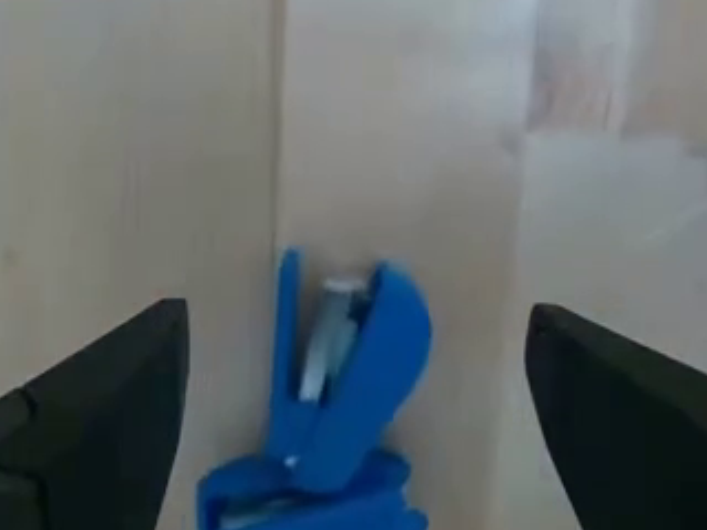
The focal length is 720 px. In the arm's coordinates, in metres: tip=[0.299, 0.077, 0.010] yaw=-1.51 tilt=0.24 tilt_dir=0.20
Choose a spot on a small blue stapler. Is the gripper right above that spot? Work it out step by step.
Small blue stapler: pixel (328, 416)
Where the gripper would land: (362, 312)
Offset right in the image: about -0.006 m
Offset up in the image: about -0.017 m
Image right, in the arm's axes = (cos(yaw), sin(yaw)) = (cos(-1.51), sin(-1.51)) = (0.061, -0.998)
Image up, in the arm's axes = (-sin(yaw), cos(yaw)) = (0.998, 0.061)
Move = offset right * image right + offset up * image up = -0.006 * (0.061, -0.998) + (-0.017) * (0.998, 0.061) = (-0.017, 0.005) m
New position = tip + move = (0.299, 0.077) + (-0.017, 0.005) = (0.282, 0.082) m
Distance to move = sqrt((-0.017)^2 + 0.005^2) = 0.018 m
Lined up (within 0.02 m)? 0.018 < 0.02, so yes
